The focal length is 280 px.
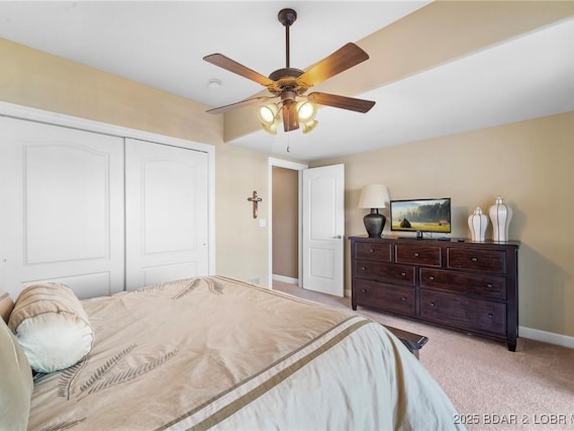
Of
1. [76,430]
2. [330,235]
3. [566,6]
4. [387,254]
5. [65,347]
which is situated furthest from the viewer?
[330,235]

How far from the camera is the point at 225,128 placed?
348cm

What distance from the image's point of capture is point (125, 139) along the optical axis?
268 cm

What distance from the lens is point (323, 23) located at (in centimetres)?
192

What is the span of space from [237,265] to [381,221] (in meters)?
1.96

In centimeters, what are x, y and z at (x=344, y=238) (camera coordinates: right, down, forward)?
(86, 35, 425)

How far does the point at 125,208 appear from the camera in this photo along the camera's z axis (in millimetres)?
2687

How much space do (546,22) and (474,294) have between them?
2.24 m

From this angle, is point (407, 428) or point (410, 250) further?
point (410, 250)

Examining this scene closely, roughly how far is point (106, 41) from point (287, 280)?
169 inches

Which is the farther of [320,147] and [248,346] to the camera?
[320,147]

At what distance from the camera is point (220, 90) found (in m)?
2.86

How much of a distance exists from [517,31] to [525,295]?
2561 millimetres

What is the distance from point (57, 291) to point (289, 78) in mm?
1679

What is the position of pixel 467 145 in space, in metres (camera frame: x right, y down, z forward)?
(2.05, -0.80, 3.26)

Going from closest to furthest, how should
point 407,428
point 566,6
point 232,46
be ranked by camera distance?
point 407,428, point 566,6, point 232,46

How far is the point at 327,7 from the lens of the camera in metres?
1.78

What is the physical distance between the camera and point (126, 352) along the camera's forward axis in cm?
107

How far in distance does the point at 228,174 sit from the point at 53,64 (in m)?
1.96

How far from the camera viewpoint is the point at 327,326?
1253 millimetres

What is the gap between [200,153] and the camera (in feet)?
10.8

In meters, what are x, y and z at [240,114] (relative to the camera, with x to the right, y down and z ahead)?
(-0.57, -1.21, 3.29)
